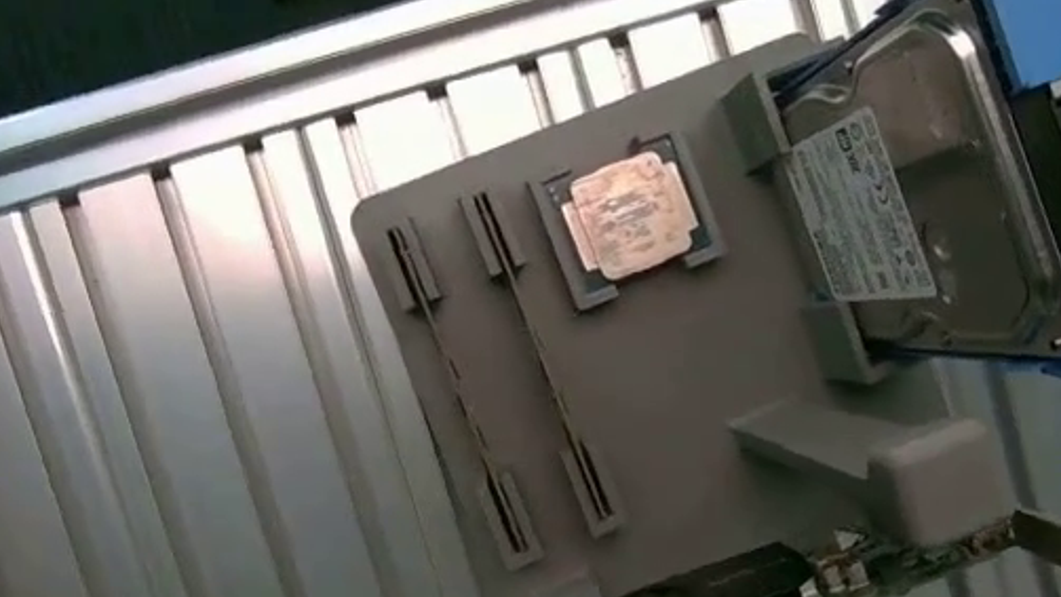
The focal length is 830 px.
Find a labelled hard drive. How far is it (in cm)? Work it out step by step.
Position in the image: (948, 193)
Edges: (890, 17), (1005, 354)
Size in the image = sqrt((1005 - 890)**2 + (354 - 17)**2) = 356 px
Actual size ~ 10.1 cm
Depth = focal length * actual size / size in the image = 830 * 10.1 / 356 = 23.5 cm
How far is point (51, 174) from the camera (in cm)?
33.9
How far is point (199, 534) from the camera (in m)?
0.349
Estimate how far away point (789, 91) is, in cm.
30.4
